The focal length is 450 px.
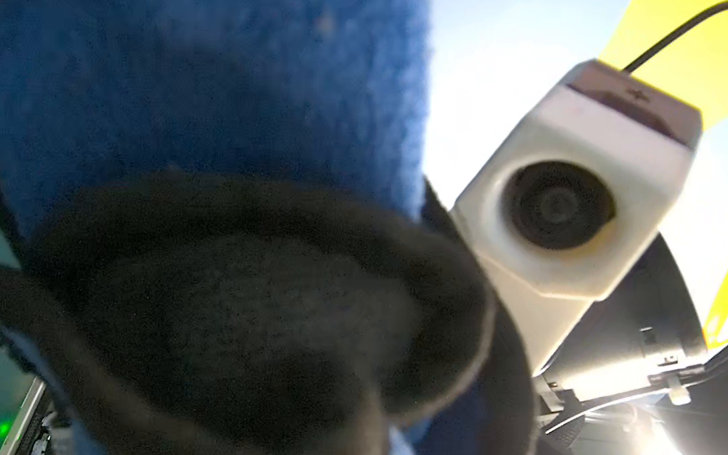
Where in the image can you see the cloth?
[208, 116]

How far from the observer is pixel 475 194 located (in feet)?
0.417

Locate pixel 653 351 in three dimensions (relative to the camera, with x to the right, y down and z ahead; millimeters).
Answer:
(113, 48, 208)

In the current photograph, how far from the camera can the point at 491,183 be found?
123 mm

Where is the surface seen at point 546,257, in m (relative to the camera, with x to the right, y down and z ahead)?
(0.044, 0.008, 0.124)

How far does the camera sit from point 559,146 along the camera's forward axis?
0.369 feet

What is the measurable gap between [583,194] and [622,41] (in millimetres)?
448

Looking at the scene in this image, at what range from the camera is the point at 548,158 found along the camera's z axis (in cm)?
11.4

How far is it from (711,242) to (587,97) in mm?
670

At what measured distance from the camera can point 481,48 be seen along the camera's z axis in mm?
482

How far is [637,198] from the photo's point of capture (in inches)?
4.29

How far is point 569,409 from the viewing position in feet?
0.783

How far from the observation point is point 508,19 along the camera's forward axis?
1.540ft
